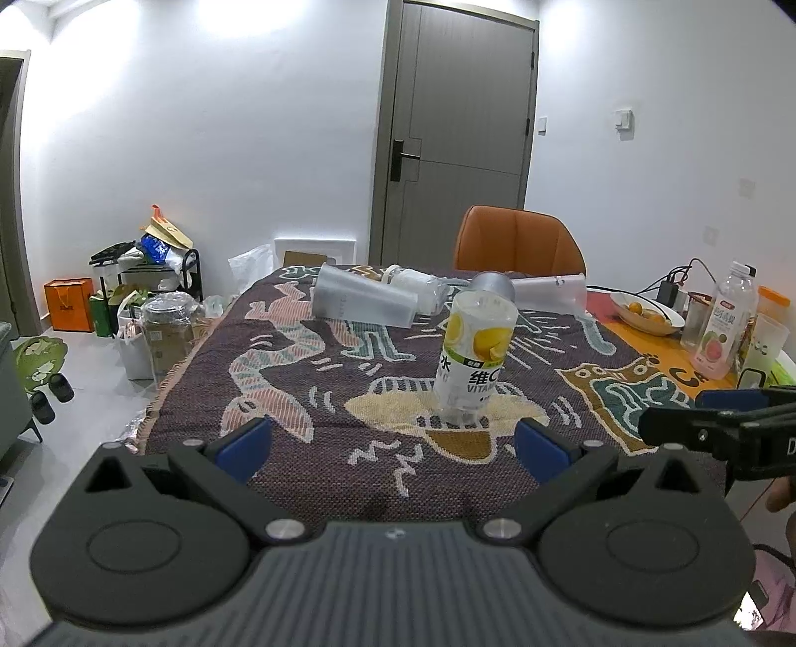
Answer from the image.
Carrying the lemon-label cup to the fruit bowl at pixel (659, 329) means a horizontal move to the right in the frame.
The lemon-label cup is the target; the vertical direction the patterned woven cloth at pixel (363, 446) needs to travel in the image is up.
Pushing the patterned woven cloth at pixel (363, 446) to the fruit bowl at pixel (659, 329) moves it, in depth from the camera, farther
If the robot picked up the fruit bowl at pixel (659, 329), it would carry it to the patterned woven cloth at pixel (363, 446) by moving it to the left in the frame.
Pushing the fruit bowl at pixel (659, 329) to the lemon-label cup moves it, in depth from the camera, closer
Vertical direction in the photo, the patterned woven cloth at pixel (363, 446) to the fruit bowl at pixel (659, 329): up.
